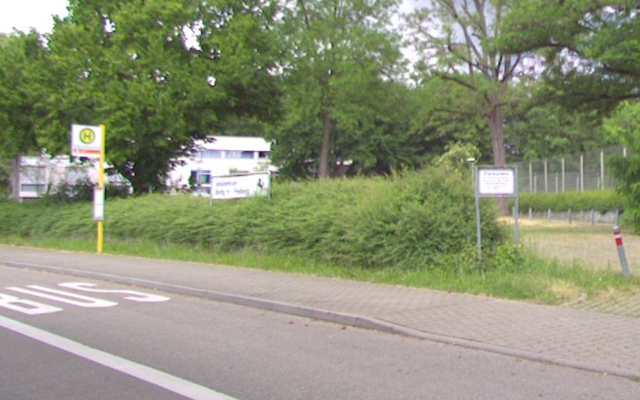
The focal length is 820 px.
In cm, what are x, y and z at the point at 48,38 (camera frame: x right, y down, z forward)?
(-1085, -646, 3603)

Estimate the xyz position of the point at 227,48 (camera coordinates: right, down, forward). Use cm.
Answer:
(-312, -515, 2971)

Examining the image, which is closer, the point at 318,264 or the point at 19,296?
the point at 19,296

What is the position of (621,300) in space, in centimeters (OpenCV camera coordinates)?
(415, 135, 1084)

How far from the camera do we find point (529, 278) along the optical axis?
12.8m

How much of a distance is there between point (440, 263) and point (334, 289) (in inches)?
83.1

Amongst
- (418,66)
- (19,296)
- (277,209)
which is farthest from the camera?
(418,66)

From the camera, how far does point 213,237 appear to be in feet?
67.9

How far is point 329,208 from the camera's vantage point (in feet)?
57.9

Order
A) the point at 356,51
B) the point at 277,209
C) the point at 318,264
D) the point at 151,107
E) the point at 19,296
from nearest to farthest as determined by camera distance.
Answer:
the point at 19,296 < the point at 318,264 < the point at 277,209 < the point at 151,107 < the point at 356,51

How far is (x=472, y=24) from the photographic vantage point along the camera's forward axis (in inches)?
1609

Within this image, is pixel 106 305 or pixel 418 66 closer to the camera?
pixel 106 305

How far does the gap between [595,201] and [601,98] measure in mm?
12881

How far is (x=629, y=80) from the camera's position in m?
31.1

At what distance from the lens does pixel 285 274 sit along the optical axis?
15992 millimetres

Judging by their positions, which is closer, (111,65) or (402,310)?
(402,310)

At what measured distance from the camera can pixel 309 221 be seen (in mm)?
17679

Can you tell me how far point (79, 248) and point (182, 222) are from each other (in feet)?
15.3

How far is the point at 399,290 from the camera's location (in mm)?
12526

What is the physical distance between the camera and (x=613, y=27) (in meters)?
22.5

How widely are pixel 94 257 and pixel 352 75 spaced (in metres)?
11.8

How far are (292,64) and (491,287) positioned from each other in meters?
21.1

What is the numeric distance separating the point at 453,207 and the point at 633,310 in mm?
5179
